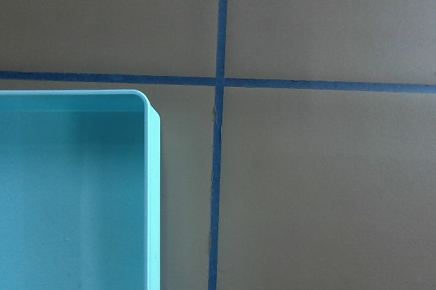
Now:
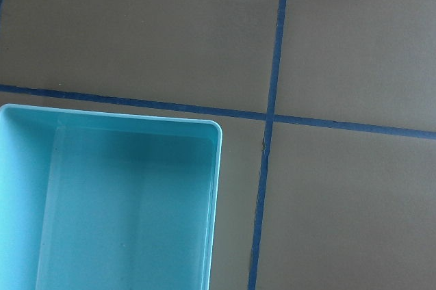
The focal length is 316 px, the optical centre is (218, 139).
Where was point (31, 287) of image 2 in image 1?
out of view
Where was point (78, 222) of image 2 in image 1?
[12, 218]
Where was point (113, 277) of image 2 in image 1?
[59, 274]
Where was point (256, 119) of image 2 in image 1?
[204, 85]
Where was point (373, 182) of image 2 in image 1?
[340, 146]
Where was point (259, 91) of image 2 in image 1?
[205, 52]
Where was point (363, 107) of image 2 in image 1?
[325, 62]
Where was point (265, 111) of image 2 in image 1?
[214, 74]
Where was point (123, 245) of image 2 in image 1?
[66, 239]
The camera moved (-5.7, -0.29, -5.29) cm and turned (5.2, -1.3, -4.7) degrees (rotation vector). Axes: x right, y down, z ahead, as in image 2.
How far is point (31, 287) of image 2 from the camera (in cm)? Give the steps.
Same point in image 1: out of view, so can't triangulate
Depth ≈ 41.1 cm
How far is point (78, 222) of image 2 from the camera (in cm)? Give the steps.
Same point in image 1: (12, 218)
Lens distortion: small
With the camera's turn undone = (12, 218) rotated by (-5.2, 1.3, 4.7) degrees = (10, 231)
Disparity in x = 10 − 78 = -68 px
Pixels from centre = 10 − 218 = -208 px
Depth = (focal length × move right − pixels from centre × move ahead) / disparity = (316 × (-5.7) − (-208) × (-5.29)) / (-68) = (-1801.2 − 1100.32) / (-68) = -2901.52 / (-68) = 42.7 cm
